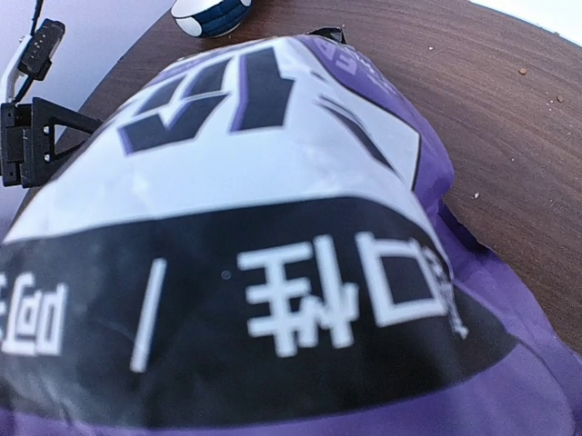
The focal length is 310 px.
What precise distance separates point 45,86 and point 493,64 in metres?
0.67

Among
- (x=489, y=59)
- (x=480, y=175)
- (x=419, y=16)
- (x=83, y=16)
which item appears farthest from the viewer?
(x=83, y=16)

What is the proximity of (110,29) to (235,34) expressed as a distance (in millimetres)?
297

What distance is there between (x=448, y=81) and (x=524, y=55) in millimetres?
120

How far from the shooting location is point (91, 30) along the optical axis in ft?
1.35

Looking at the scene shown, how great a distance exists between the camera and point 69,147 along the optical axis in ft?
1.29

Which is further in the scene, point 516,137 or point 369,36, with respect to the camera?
point 369,36

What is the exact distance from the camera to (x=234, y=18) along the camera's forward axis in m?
0.34

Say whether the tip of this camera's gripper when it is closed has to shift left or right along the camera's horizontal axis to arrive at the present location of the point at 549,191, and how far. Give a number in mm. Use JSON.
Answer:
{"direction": "right", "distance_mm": 216}

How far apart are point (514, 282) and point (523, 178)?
9.1 cm

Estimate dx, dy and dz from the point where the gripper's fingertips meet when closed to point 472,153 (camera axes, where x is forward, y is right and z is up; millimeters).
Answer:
(140, 150, 108)

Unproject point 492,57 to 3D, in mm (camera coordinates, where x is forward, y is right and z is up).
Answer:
(262, 217, 175)

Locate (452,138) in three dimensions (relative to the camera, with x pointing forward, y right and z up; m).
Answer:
(0.241, 0.137, 0.068)

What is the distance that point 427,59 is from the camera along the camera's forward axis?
0.916ft

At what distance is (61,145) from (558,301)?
0.67 metres

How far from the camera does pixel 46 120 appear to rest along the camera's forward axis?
0.17 m

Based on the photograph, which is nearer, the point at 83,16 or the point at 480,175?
the point at 480,175

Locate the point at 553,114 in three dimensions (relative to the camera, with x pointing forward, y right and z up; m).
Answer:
(0.222, 0.258, 0.101)

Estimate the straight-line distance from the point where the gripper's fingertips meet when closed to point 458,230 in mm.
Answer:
178

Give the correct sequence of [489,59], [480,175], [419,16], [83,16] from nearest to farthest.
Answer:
[480,175] < [489,59] < [419,16] < [83,16]

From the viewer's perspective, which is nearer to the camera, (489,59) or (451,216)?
(451,216)

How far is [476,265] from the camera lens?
19.9 cm

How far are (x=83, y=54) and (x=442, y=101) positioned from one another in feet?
1.92

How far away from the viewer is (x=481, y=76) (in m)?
0.26

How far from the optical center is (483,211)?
21.3 centimetres

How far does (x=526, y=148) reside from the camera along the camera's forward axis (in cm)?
22.0
